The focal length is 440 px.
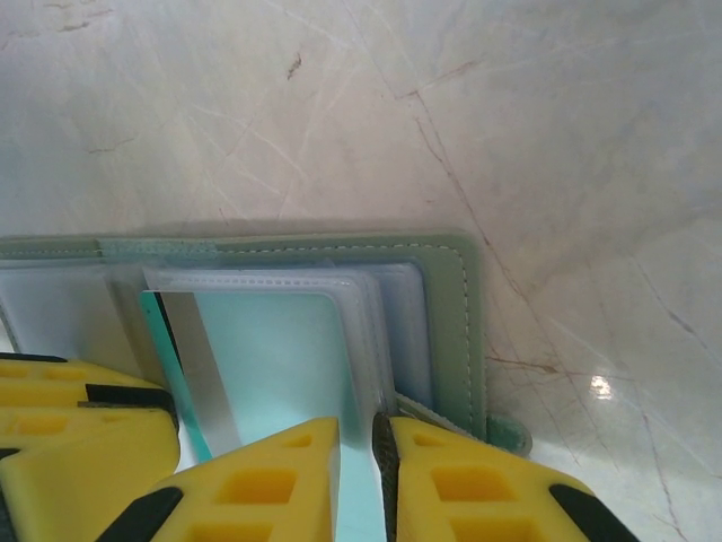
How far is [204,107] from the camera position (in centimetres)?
9.4

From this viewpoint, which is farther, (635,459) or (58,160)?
(58,160)

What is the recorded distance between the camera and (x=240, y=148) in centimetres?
9.4

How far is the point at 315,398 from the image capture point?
9.6 cm

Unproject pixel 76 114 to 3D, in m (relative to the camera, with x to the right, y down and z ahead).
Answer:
(-0.069, -0.039, 0.109)

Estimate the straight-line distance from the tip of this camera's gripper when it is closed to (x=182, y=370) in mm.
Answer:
50

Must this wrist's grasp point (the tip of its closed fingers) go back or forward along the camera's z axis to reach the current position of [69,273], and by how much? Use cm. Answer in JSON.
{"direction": "forward", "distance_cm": 3.1}

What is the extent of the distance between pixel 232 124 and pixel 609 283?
0.079 meters

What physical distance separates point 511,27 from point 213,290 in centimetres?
7.4

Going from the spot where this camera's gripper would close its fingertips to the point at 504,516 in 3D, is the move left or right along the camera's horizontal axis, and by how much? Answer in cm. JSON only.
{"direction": "right", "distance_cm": 1.8}

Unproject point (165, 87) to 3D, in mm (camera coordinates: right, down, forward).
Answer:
(-41, -40, 96)

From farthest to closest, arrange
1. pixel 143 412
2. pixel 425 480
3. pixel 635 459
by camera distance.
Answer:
pixel 143 412
pixel 635 459
pixel 425 480

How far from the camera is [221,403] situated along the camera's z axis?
0.361ft

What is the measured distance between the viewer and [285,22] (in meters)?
0.081

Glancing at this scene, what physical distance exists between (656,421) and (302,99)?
0.090 m

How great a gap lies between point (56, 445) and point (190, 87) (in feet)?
0.252

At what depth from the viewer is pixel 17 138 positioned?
0.394 ft

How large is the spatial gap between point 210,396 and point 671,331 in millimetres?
100

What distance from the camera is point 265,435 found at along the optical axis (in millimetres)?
108

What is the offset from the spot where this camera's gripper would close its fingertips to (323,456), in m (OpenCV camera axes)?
(-0.007, -0.005, -0.021)

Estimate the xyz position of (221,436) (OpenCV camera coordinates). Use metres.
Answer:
(-0.035, 0.043, 0.116)

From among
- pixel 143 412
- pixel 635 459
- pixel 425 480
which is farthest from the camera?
pixel 143 412

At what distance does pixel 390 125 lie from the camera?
0.264 ft

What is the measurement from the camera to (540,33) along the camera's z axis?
67 millimetres

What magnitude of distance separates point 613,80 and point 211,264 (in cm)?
8.6

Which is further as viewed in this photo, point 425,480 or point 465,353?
point 465,353
